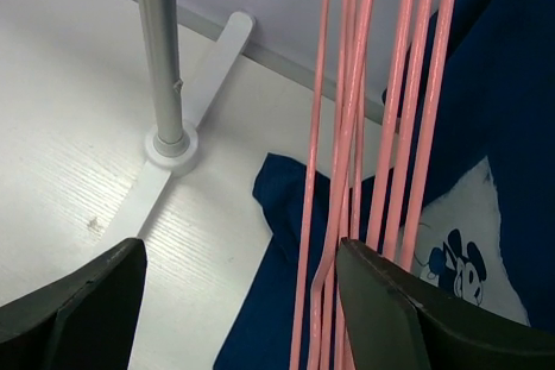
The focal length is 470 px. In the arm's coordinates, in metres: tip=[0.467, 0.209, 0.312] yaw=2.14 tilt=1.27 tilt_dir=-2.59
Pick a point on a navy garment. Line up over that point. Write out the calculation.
Navy garment: at (529, 113)
Spot straight below the gripper: (225, 339)
Error right in the picture: about 0.182 m
Error up in the picture: about 0.113 m
Picture right, in the arm's axes = (cos(yaw), sin(yaw)) = (cos(2.14), sin(2.14)) = (-0.539, 0.842)
Picture up, in the arm's axes = (-sin(yaw), cos(yaw)) = (-0.842, -0.539)
Move = error right * picture right + error up * picture up = 0.182 * (-0.539, 0.842) + 0.113 * (-0.842, -0.539) = (-0.193, 0.092) m
Goal = tip + move = (0.467, 0.209) + (-0.193, 0.092) = (0.274, 0.301) m
Length of the move = sqrt((-0.193)^2 + 0.092^2) = 0.214 m
Lined up to begin with (within 0.02 m)? 0.214 >= 0.02, so no
